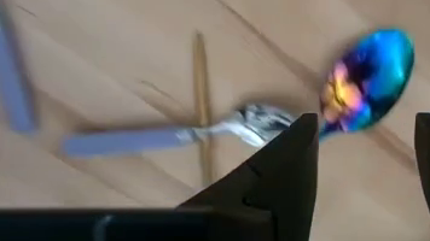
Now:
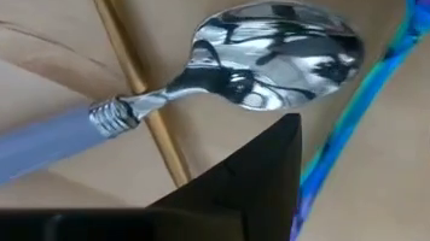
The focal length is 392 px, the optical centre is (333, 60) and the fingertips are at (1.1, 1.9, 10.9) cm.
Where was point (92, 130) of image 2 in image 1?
[174, 140]
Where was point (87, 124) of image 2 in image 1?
[172, 138]
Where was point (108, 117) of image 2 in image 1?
[184, 136]
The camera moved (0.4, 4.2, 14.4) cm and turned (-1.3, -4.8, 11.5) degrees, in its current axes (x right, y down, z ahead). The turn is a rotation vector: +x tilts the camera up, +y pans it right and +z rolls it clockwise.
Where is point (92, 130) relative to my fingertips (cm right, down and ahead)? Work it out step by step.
Match in image 1: (174, 140)
Lens distortion: small
Corrected for the turn = (174, 140) rotated by (1.3, 4.8, -11.5) degrees = (229, 155)
Parallax in x = 229 - 92 = 137 px
Pixels from centre = 229 - 333 = -104 px
Depth = (focal length * move right - pixels from centre * move ahead) / parallax = (392 * 0.4 - (-104) * 14.4) / 137 = (156.8 - (-1497.6)) / 137 = 1654.4 / 137 = 12.1 cm
Right of the camera = (x - centre x) * depth / focal length = (92 - 333) * 12.1 / 392 = -7.4 cm
Down from the camera = (y - centre y) * depth / focal length = (130 - 60) * 12.1 / 392 = 2.2 cm
Offset = (right, down, depth) - fingertips = (-7.4, 2.2, 12.1) - (1.1, 1.9, 10.9) = (-8.5, 0.3, 1.2) cm
If I closed now, would that point be between the fingertips? no
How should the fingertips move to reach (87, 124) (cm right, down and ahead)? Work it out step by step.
Match in image 1: (172, 138)
Lens distortion: small
Corrected for the turn = (172, 138) rotated by (1.3, 4.8, -11.5) degrees = (227, 153)
Parallax in x = 227 - 87 = 140 px
Pixels from centre = 227 - 333 = -106 px
Depth = (focal length * move right - pixels from centre * move ahead) / parallax = (392 * 0.4 - (-106) * 14.4) / 140 = (156.8 - (-1526.4)) / 140 = 1683.2 / 140 = 12.0 cm
Right of the camera = (x - centre x) * depth / focal length = (87 - 333) * 12.0 / 392 = -7.5 cm
Down from the camera = (y - centre y) * depth / focal length = (124 - 60) * 12.0 / 392 = 2.0 cm
Offset = (right, down, depth) - fingertips = (-7.5, 2.0, 12.0) - (1.1, 1.9, 10.9) = (-8.6, 0.1, 1.1) cm
If I closed now, would that point be between the fingertips? no
